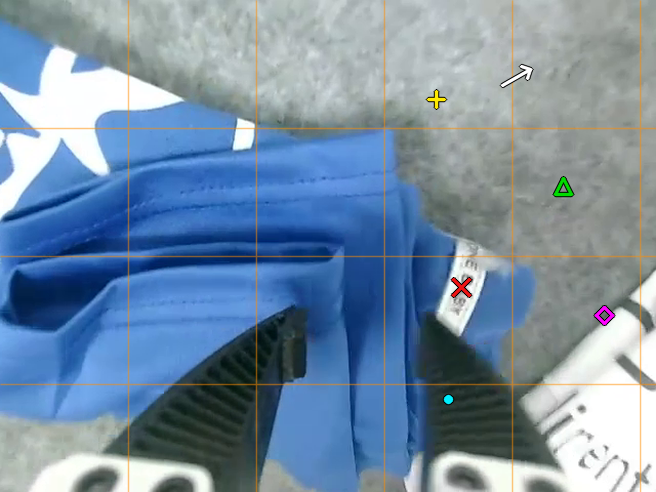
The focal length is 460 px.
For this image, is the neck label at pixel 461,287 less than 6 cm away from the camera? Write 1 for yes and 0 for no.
0
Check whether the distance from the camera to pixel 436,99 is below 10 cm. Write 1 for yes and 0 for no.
0
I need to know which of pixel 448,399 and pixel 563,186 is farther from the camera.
Seen from the camera, of pixel 448,399 and pixel 563,186 the further one is pixel 563,186.
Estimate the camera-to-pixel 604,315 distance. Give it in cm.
The depth of pixel 604,315 is 17.1 cm.
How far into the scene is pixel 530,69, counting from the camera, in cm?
In this image, the depth of pixel 530,69 is roughly 14.1 cm.
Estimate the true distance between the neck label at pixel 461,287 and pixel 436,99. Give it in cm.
The direct distance between the neck label at pixel 461,287 and pixel 436,99 works out to 5.8 cm.
